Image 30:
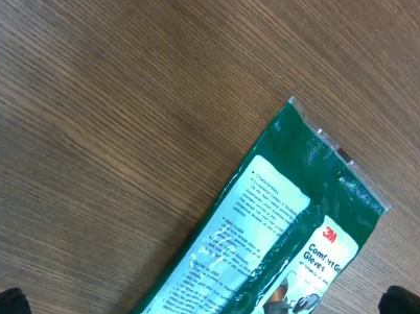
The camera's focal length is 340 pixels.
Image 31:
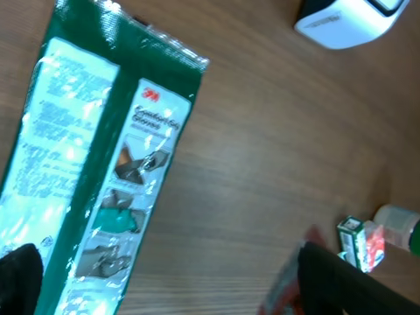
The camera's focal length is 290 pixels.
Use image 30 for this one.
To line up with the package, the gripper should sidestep right.
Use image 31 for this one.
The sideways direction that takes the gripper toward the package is left.
